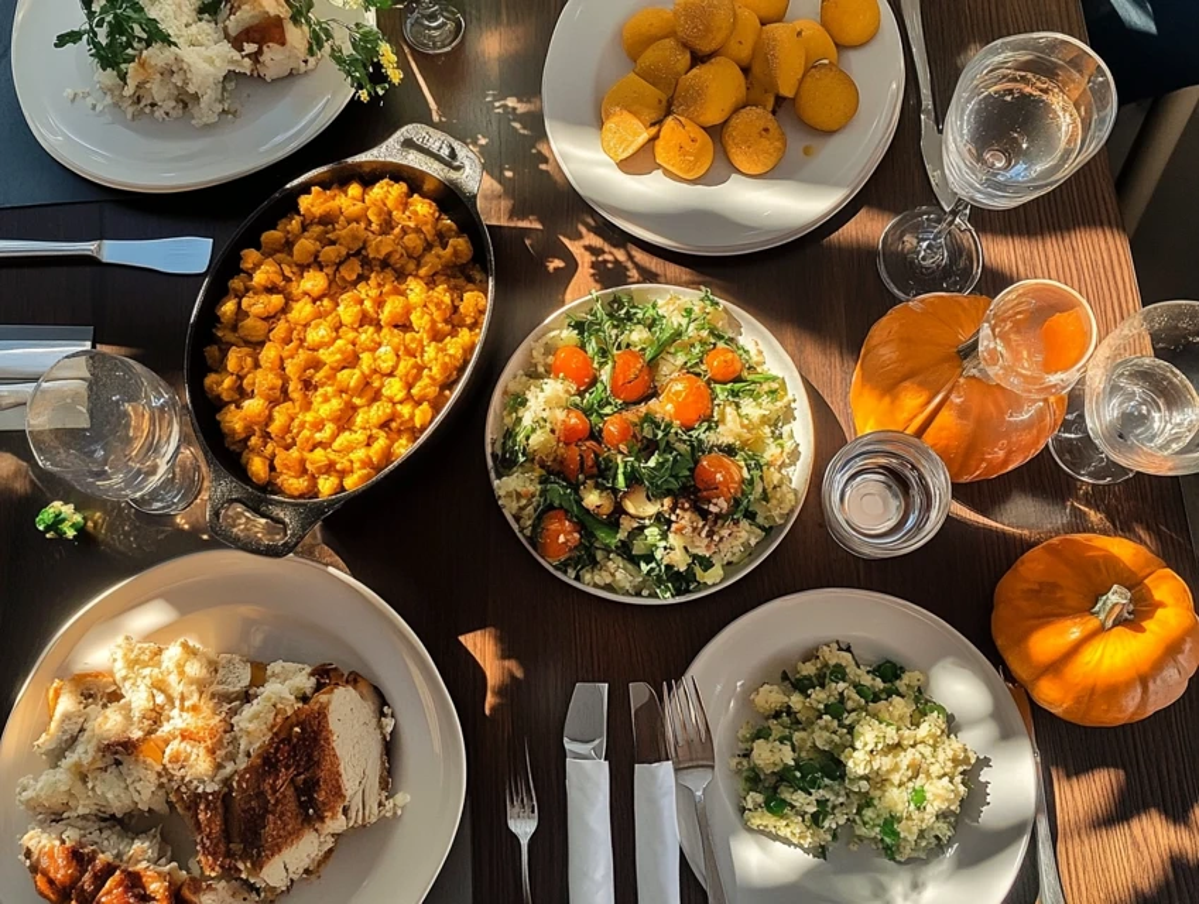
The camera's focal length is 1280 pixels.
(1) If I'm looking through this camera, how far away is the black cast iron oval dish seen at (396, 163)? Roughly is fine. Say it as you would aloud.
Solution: ninety-one centimetres
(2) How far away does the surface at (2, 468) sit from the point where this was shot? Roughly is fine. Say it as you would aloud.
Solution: ninety-six centimetres
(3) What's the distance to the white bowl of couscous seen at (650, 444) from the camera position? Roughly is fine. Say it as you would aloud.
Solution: eighty-nine centimetres
